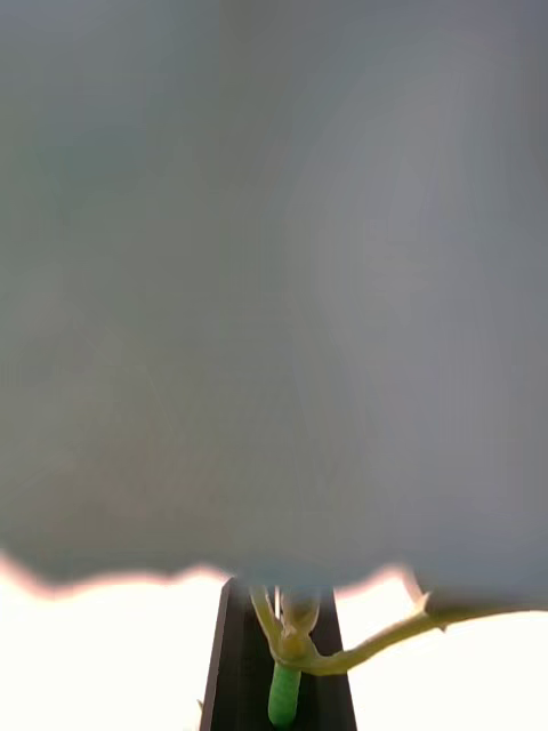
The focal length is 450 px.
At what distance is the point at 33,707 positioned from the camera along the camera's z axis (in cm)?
29.8

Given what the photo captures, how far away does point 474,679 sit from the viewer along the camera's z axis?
34.1cm

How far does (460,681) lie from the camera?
0.338 meters

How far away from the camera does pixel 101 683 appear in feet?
1.025

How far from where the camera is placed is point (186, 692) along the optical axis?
1.030 feet

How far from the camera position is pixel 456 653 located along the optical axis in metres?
0.354

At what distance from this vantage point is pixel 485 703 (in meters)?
0.329

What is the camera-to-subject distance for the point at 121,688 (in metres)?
0.311

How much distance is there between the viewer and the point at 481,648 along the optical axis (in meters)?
0.360

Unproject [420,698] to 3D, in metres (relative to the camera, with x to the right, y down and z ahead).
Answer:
(0.112, 0.244, 0.326)
